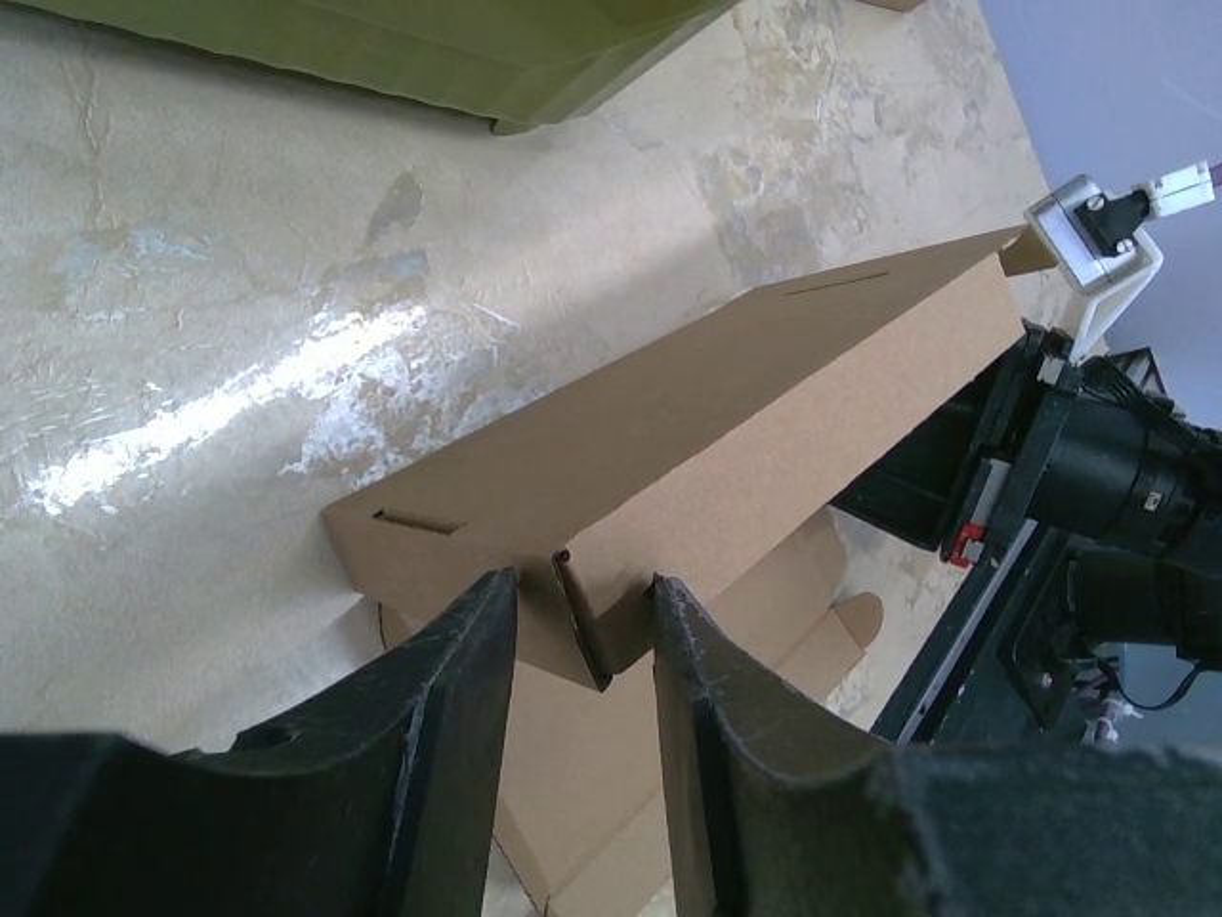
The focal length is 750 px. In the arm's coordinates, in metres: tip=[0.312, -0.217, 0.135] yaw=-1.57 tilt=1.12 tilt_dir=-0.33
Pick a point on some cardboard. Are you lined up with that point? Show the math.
Cardboard: at (728, 428)
Going straight down, the gripper lands at: (582, 587)
Gap right in the picture ≈ 0.037 m
Gap up in the picture ≈ 0.036 m
Picture right, in the arm's axes = (cos(yaw), sin(yaw)) = (cos(-1.57), sin(-1.57)) = (0.001, -1.000)
Picture up, in the arm's axes = (-sin(yaw), cos(yaw)) = (1.000, 0.001)
Move = gap right * picture right + gap up * picture up = 0.037 * (0.001, -1.000) + 0.036 * (1.000, 0.001) = (0.036, -0.037) m
New position = tip + move = (0.312, -0.217) + (0.036, -0.037) = (0.348, -0.254) m
Length of the move = sqrt(0.036^2 + (-0.037)^2) = 0.052 m
Lined up (within 0.02 m)? 0.052 >= 0.02, so no
